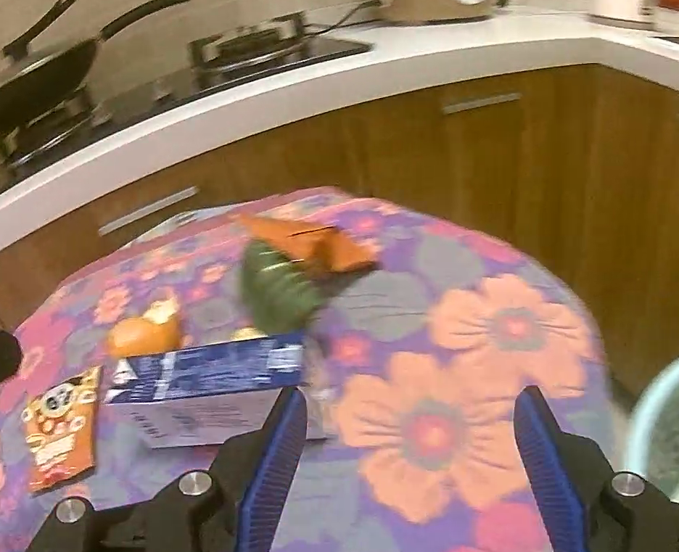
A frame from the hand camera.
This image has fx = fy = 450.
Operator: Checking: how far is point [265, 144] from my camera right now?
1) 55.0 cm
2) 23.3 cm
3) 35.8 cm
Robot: 1
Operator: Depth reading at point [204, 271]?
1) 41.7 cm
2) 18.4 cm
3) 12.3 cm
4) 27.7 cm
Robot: 1
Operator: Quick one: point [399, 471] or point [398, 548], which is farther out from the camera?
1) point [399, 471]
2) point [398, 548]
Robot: 1
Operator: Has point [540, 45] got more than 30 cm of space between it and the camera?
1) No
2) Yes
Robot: 2
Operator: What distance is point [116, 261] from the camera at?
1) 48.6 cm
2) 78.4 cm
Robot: 1
